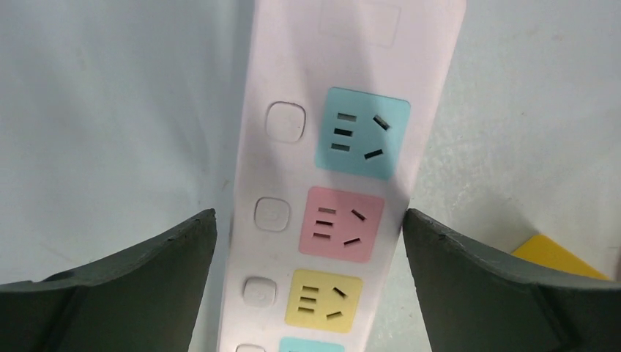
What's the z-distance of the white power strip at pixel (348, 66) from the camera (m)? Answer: Approximately 0.124 m
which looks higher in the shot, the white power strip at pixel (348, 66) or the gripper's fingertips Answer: The white power strip at pixel (348, 66)
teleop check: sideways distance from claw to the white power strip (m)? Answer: 0.016 m to the right
